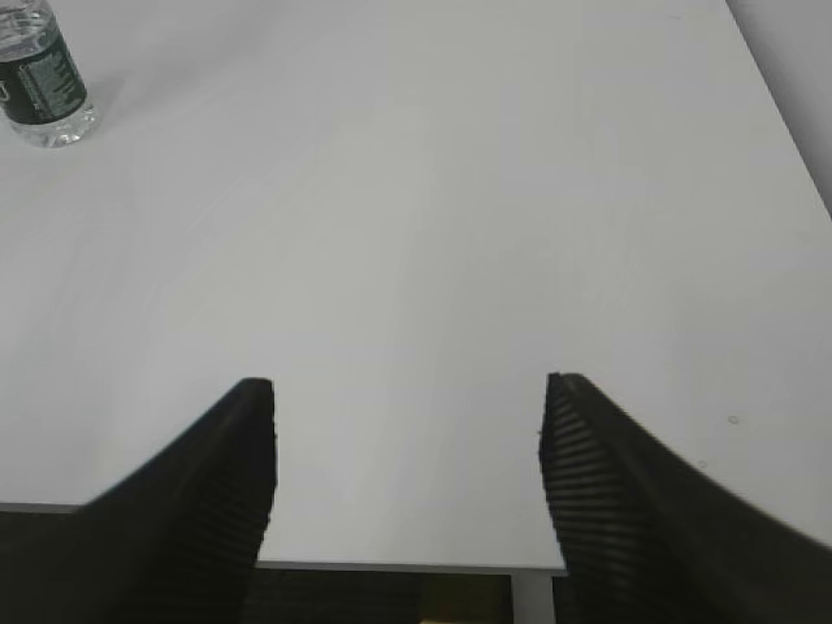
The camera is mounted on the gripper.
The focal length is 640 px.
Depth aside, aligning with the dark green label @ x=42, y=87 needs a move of 22.4 cm left and 2.1 cm up.
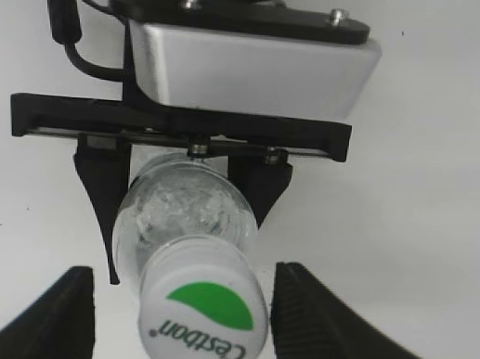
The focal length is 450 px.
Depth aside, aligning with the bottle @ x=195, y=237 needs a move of 0.2 cm right and 1.8 cm up.
